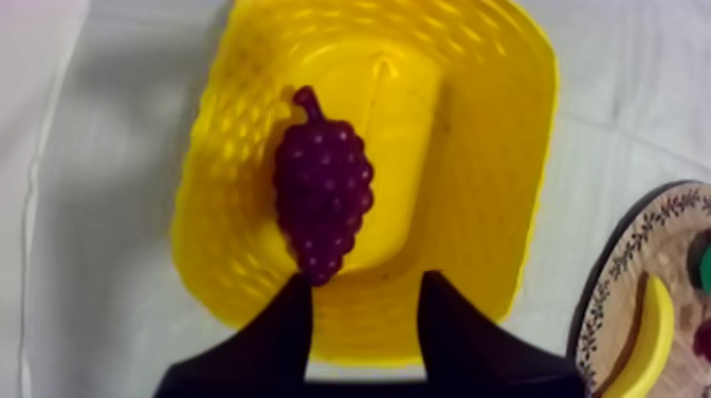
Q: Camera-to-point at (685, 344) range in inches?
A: 13.6
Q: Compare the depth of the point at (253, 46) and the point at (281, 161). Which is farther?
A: point at (281, 161)
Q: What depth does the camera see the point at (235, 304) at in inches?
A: 8.5
